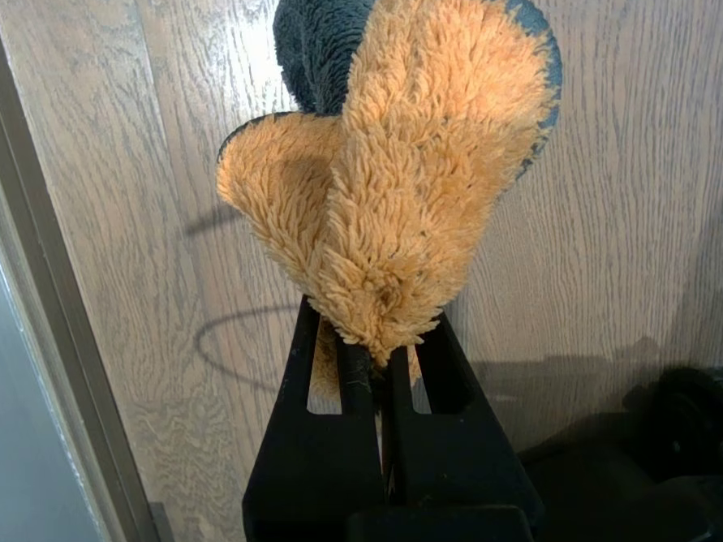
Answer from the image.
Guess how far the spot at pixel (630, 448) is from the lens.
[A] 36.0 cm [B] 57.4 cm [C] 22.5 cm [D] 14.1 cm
B
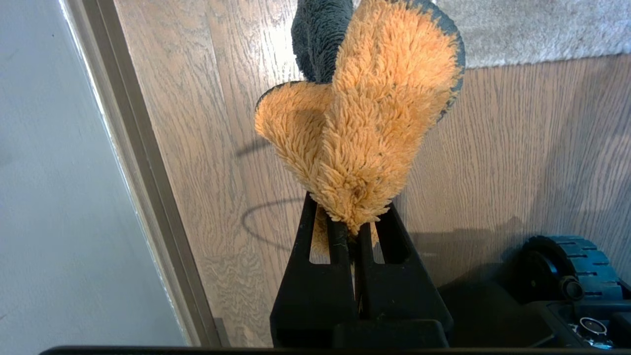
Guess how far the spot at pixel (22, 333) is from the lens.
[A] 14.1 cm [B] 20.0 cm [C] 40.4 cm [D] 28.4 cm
D
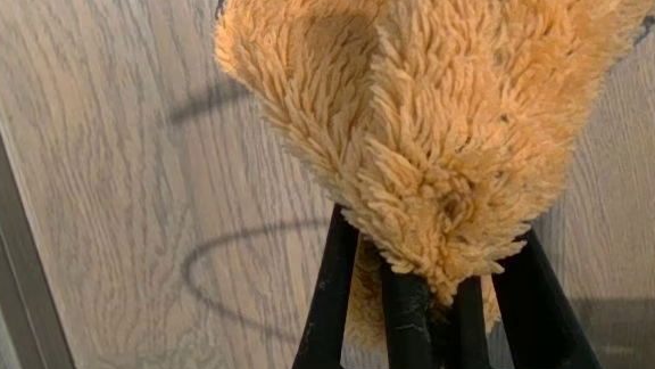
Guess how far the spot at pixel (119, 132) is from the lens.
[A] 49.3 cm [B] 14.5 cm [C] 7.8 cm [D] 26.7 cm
A
